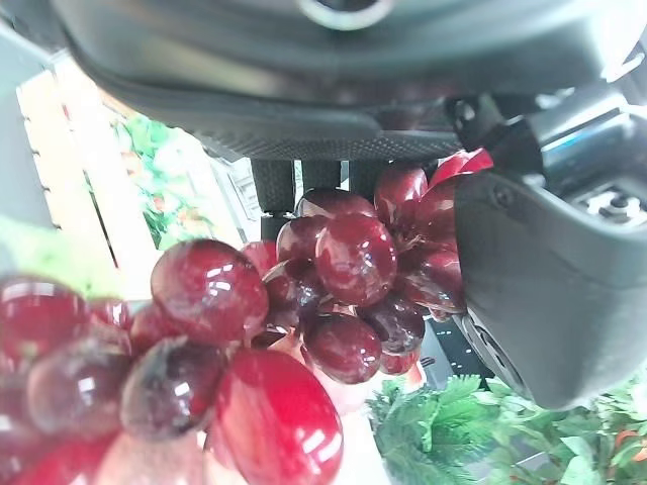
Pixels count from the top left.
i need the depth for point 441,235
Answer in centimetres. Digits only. 8.5
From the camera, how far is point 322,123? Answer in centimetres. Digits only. 5.6
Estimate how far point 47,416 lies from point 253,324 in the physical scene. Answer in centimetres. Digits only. 5.3
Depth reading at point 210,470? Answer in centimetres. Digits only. 7.7
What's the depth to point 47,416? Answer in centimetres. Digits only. 7.3
